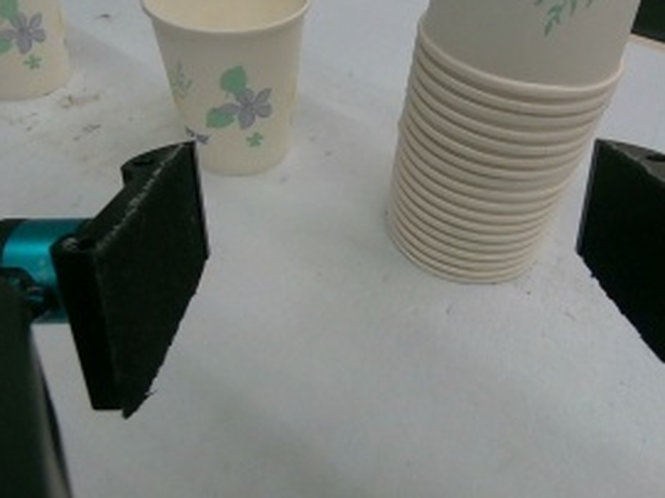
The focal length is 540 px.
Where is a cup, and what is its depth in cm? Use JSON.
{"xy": [226, 11], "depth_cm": 26.1}
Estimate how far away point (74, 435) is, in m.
0.165
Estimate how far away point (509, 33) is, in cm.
15.6
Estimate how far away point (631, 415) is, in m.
0.184
